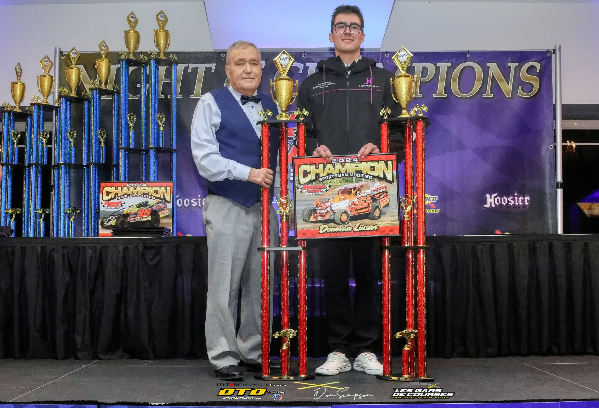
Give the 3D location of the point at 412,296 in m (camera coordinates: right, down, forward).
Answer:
(0.47, 0.39, 2.33)

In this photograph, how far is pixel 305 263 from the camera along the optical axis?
94.0 inches

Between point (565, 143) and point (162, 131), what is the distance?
3520mm

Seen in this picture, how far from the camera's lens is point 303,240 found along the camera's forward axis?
241 centimetres

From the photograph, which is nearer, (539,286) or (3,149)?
(539,286)

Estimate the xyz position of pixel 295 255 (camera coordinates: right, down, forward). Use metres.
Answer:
(-0.02, 0.29, 3.09)

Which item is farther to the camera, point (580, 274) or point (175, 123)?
point (175, 123)

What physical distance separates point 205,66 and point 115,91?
0.72 metres

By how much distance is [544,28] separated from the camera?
4773 mm

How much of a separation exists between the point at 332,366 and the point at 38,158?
10.2 ft

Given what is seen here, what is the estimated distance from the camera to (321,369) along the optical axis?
7.98 feet

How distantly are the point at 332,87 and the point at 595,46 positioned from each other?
328 cm

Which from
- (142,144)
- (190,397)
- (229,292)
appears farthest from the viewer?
(142,144)

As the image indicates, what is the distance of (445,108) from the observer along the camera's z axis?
4.30m

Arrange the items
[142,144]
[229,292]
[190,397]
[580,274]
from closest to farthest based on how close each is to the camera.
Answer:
[190,397], [229,292], [580,274], [142,144]

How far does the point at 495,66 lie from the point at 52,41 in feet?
12.2

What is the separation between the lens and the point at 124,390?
7.13ft

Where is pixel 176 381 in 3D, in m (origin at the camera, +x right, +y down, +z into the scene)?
(-0.52, 0.75, 2.36)

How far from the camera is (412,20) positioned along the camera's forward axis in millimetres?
4805

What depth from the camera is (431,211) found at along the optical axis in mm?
4250

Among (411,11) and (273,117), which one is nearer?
(273,117)

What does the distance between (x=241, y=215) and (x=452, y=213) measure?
88.1 inches

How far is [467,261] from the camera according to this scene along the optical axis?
3014 mm
